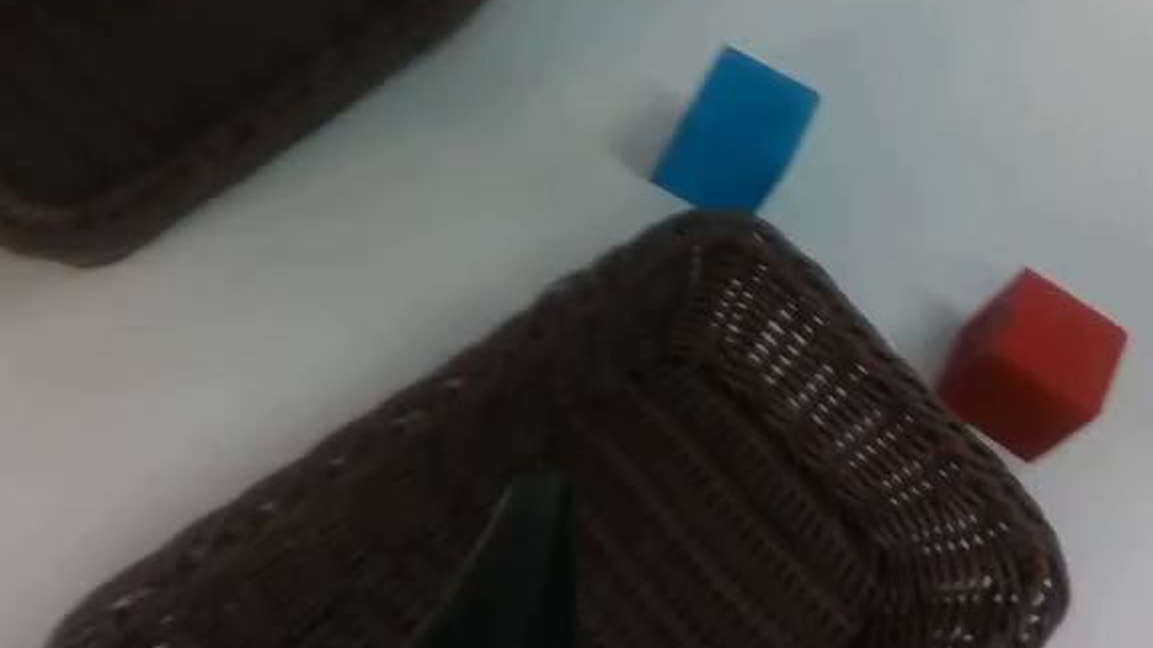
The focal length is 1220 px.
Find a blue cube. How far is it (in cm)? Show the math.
Pixel: (739, 129)
Endpoints: (685, 112), (788, 165)
Apparent size = √((788 - 685)² + (165 - 112)²) = 116 px
True size ≈ 4.8 cm
Depth = focal length × true size / apparent size = 1220 × 4.8 / 116 = 50.5 cm
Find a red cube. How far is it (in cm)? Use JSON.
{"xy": [1035, 359], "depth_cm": 48.2}
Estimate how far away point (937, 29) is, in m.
0.654
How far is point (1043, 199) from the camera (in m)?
0.603
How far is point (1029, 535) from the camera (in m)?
0.420
